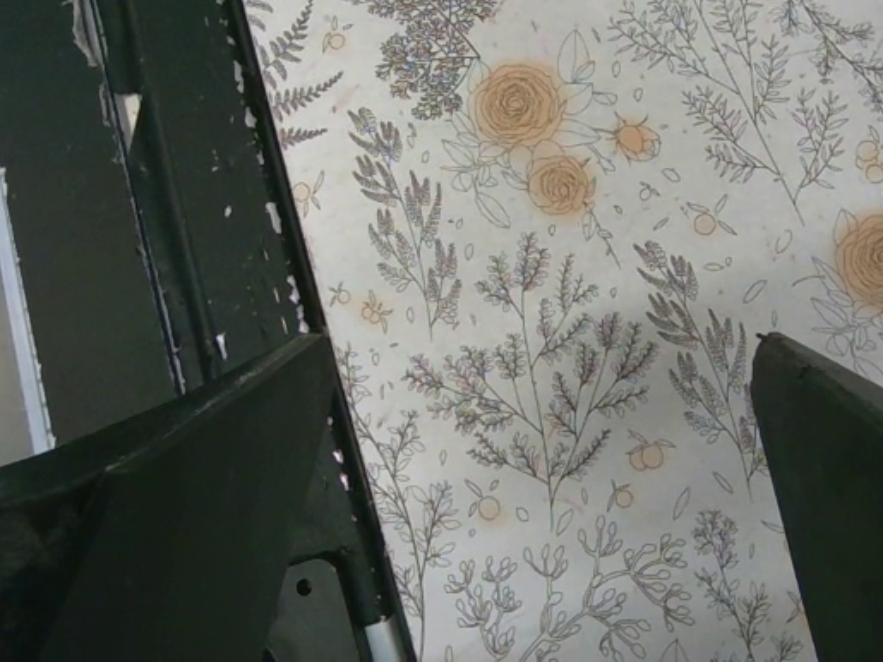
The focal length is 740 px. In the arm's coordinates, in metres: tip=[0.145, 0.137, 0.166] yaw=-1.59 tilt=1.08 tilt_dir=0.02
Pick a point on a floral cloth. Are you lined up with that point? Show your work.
Floral cloth: pixel (672, 103)
Going straight down, the gripper lands at: (569, 380)
Offset right in the picture ≈ 0.047 m
Offset up in the picture ≈ 0.120 m
Picture right, in the arm's axes = (cos(yaw), sin(yaw)) = (cos(-1.59), sin(-1.59)) = (-0.019, -1.000)
Picture up, in the arm's axes = (-sin(yaw), cos(yaw)) = (1.000, -0.019)
Move = offset right × picture right + offset up × picture up = 0.047 × (-0.019, -1.000) + 0.120 × (1.000, -0.019) = (0.119, -0.049) m
Target = tip + move = (0.145, 0.137) + (0.119, -0.049) = (0.264, 0.088) m
Distance to move = √(0.119² + (-0.049)²) = 0.129 m
Lined up (within 0.02 m)? 0.129 ≥ 0.02, so no
